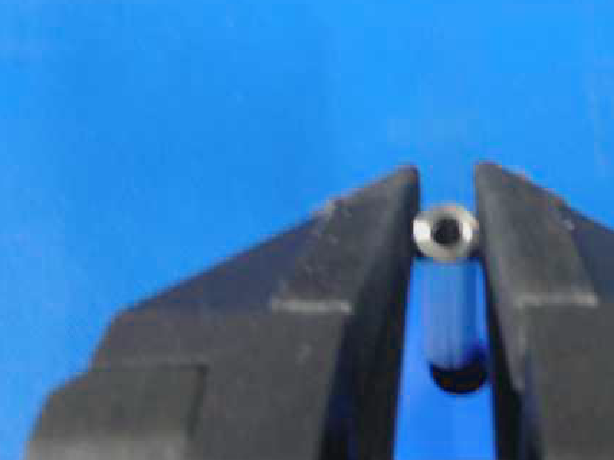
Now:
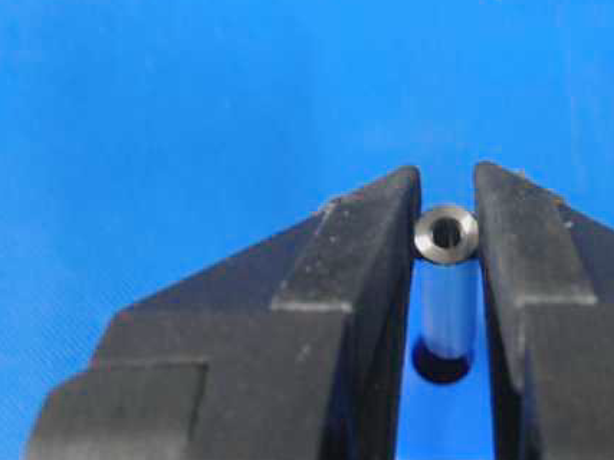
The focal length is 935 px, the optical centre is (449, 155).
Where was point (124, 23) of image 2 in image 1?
[129, 13]
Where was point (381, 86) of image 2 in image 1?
[394, 79]
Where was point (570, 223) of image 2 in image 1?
on the gripper
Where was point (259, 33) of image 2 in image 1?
[268, 23]
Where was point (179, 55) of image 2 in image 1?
[185, 46]
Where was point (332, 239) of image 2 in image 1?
on the gripper
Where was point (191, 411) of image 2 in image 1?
on the gripper
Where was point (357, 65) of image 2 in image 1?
[369, 56]
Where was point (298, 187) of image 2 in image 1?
[309, 185]
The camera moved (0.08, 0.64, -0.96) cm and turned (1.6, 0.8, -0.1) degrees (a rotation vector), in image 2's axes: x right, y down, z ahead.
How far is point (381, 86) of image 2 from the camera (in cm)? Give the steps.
In image 1: (394, 79)
Lens distortion: small
Without the rotation = (394, 79) rotated by (-1.6, -0.8, 0.1) degrees = (381, 105)
Shift in y = 105 − 86 = 19 px
Pixels from centre = 105 − 155 = -50 px
Depth = (focal length × move down − pixels from centre × move ahead) / shift = (935 × 0.64 − (-50) × (-0.96)) / 19 = (598.4 − 48) / 19 = 550.4 / 19 = 29.0 cm
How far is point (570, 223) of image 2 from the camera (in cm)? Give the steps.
In image 1: it moves with the camera, so can't triangulate
Depth ≈ 12.3 cm
